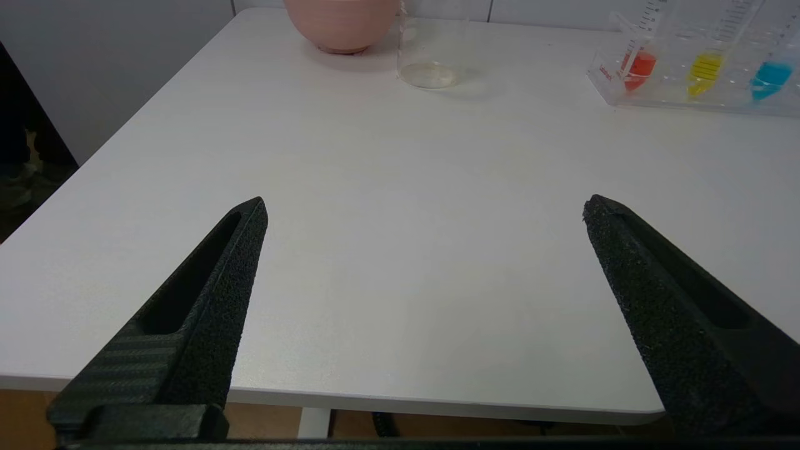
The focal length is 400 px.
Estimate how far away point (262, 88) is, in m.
0.438
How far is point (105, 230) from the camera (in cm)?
28.5
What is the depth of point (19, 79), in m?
0.867
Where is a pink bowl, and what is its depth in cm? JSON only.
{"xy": [342, 24], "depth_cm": 45.8}
